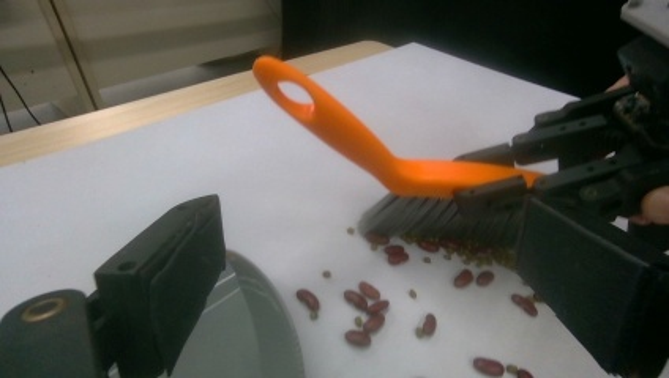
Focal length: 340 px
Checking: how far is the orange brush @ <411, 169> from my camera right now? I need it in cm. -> 20.8 centimeters
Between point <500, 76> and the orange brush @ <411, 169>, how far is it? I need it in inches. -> 17.5 inches
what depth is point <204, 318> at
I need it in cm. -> 19.7 centimeters
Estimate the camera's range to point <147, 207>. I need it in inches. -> 10.5 inches
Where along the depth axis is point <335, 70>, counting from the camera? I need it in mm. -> 510 millimeters
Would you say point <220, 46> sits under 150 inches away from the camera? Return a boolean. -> true
